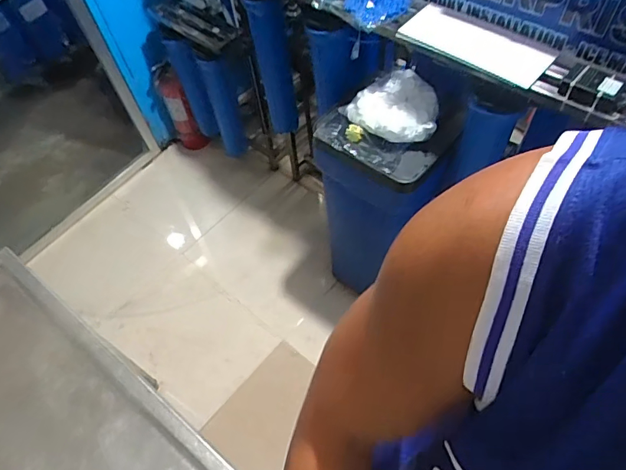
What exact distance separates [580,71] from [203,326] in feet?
4.914

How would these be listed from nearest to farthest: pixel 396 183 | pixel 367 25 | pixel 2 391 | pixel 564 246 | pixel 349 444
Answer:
pixel 564 246, pixel 349 444, pixel 2 391, pixel 367 25, pixel 396 183

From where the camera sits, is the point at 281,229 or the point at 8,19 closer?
the point at 281,229

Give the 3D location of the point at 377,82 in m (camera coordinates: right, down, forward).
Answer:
(0.169, -0.398, 1.208)

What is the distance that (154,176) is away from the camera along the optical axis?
7.380 feet

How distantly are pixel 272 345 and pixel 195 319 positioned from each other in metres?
0.371

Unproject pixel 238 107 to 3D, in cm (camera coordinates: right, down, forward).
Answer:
(-33.3, -56.8, 205.8)

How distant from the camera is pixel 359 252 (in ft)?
5.099

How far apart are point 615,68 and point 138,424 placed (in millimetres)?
1067

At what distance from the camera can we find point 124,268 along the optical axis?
182.7 cm

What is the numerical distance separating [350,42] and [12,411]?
3.778ft

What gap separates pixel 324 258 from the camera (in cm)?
182.6

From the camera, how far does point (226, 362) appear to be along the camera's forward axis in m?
1.743

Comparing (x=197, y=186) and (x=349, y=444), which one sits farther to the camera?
(x=197, y=186)

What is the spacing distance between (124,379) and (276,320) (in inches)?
35.00

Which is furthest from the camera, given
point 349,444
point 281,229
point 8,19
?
point 8,19

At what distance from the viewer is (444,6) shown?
40.53 inches

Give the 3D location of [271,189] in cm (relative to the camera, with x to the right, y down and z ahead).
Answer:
(-20.4, -21.9, 224.8)

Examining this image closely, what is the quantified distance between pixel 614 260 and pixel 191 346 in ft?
5.677

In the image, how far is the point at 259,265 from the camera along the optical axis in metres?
1.890

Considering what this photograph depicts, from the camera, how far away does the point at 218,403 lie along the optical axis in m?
1.653

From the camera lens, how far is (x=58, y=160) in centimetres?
206.7

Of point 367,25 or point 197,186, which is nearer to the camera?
point 367,25
